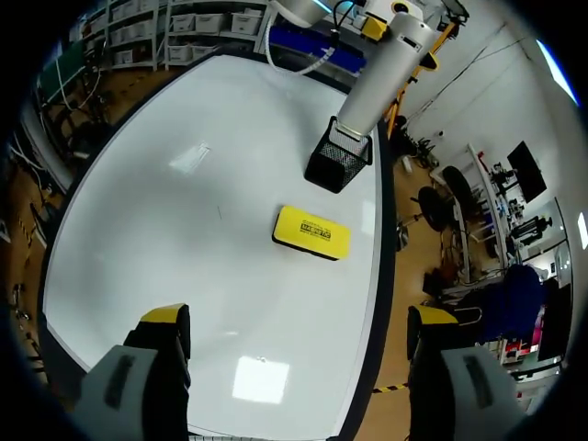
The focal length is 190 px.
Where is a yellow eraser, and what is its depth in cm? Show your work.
Location: (303, 231)
Edge pixels: (277, 222), (348, 246)
Size in pixels = √((348 - 277)² + (246 - 222)²) = 75 px
True size ≈ 11.0 cm
Depth = focal length × true size / size in pixels = 190 × 11.0 / 75 = 27.9 cm
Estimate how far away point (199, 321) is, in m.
0.201
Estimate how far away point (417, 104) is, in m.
1.747
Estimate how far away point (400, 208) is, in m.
1.621
